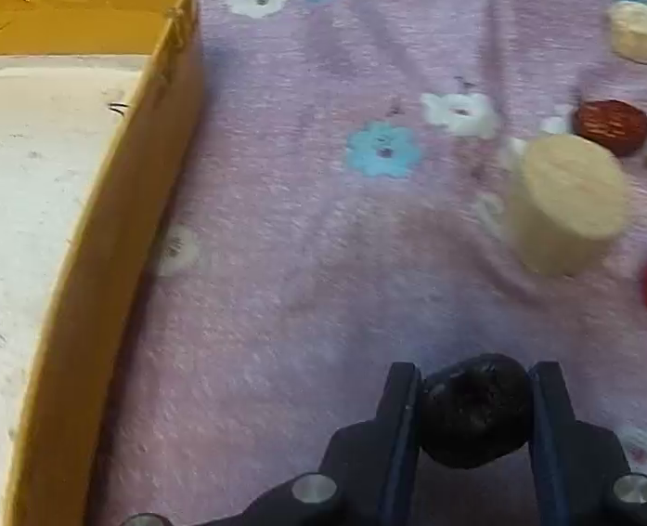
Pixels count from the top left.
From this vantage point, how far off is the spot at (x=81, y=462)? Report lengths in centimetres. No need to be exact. 12 cm
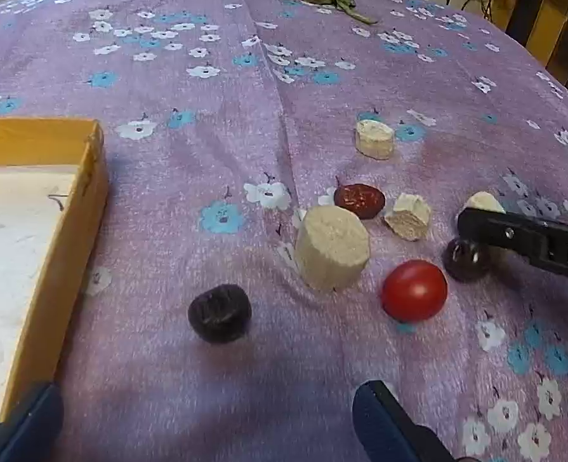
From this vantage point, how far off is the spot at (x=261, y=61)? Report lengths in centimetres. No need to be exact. 32 cm
